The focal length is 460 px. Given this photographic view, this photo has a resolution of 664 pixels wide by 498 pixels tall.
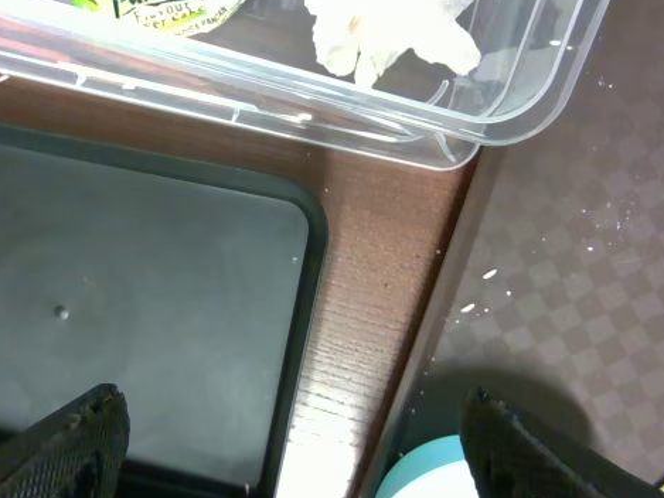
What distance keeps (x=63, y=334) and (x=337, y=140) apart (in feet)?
0.597

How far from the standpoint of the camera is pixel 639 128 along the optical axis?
0.766ft

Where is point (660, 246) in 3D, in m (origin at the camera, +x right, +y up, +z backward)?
(0.160, 0.001, -0.238)

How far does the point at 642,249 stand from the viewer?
0.238m

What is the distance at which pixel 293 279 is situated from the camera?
0.785ft

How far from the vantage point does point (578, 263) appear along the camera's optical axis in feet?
0.782

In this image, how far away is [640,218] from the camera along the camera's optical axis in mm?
237

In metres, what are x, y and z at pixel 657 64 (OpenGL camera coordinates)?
(0.155, 0.088, -0.232)

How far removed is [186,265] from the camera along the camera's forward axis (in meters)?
0.238

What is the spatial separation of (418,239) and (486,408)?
0.509 ft

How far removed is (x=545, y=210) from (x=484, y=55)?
8.1 centimetres

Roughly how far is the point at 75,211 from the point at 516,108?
21.6 cm

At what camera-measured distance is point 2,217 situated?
9.28 inches

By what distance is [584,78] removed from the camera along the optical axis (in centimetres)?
23.2

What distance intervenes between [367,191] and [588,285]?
119 mm

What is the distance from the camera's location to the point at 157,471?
0.809 ft

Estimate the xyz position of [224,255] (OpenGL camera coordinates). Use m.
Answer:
(-0.057, -0.003, -0.238)

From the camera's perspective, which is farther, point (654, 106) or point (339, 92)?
point (654, 106)

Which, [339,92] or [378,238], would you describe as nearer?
[339,92]
